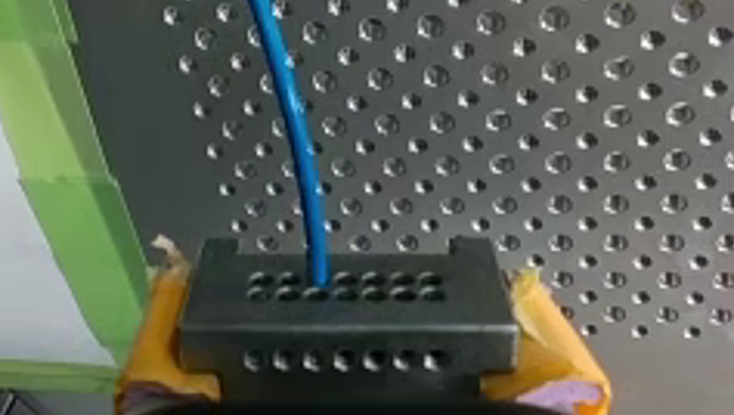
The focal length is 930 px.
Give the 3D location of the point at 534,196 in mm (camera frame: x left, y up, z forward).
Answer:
(-63, 4, 354)

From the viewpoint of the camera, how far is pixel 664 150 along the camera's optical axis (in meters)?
0.33

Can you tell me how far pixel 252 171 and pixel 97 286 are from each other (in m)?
0.11

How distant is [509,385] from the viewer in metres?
0.12

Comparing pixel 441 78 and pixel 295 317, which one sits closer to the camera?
pixel 295 317

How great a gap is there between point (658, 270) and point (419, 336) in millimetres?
279

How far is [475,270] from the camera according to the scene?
12.4 centimetres

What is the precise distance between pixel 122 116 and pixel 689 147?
0.21 metres

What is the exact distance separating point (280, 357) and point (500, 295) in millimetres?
29

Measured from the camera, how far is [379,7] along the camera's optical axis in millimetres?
308

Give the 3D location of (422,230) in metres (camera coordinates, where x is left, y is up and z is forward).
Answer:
(-0.022, -0.009, 0.374)

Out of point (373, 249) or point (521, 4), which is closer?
point (521, 4)

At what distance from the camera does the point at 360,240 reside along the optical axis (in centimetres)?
38.7

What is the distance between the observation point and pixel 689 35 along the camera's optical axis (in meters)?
0.30

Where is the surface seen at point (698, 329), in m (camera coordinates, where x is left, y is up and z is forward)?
(-0.135, -0.050, 0.389)

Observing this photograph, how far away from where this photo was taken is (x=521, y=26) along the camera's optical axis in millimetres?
306

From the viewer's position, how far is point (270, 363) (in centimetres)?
11.4

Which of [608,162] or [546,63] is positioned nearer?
[546,63]

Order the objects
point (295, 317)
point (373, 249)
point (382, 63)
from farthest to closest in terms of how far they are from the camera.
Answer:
point (373, 249), point (382, 63), point (295, 317)

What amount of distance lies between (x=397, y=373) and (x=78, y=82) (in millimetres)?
269

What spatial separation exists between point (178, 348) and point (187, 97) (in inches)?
9.52

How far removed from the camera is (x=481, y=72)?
12.61 inches

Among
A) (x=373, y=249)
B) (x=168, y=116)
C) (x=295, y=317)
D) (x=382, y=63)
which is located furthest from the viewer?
(x=373, y=249)
